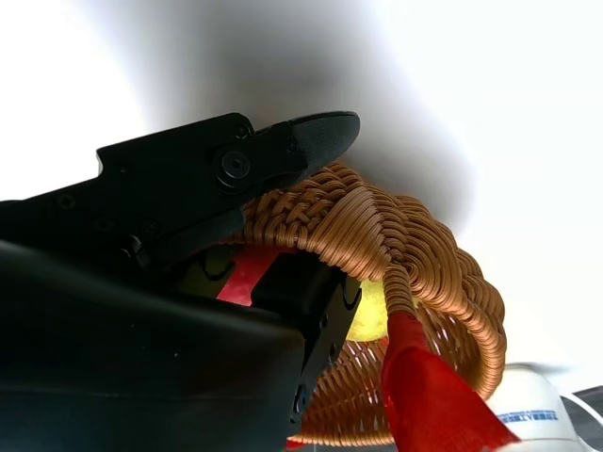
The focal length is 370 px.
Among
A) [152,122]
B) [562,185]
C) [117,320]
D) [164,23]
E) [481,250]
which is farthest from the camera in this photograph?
[481,250]

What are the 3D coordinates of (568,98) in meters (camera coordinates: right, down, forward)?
(0.127, -0.063, 0.177)

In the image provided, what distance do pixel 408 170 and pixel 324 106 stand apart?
2.58 inches

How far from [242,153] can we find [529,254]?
27.1 centimetres

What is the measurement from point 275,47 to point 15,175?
17.7 cm

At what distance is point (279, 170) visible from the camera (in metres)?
0.092

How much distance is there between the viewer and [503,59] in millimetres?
162

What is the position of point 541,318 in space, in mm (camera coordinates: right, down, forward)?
(232, 88, 360)

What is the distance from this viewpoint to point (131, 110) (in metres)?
0.184

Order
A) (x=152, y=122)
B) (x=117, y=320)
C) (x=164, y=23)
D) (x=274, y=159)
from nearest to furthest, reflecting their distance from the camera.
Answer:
(x=117, y=320)
(x=274, y=159)
(x=164, y=23)
(x=152, y=122)

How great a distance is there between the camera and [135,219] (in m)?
0.076

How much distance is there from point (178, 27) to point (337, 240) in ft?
0.372

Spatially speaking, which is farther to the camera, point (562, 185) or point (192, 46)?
point (562, 185)

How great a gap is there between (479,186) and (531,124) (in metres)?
0.047

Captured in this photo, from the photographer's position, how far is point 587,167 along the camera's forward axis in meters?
0.211

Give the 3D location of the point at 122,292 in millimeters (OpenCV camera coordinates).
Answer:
(-31, 11, 63)

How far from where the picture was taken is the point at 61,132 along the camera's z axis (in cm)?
19.5

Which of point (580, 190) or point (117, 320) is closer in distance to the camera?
point (117, 320)

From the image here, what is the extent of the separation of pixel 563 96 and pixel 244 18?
0.152 metres

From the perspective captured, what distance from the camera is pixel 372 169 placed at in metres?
0.211

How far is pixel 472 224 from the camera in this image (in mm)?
253

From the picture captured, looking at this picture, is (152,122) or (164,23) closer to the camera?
(164,23)

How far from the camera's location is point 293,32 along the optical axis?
0.504 ft
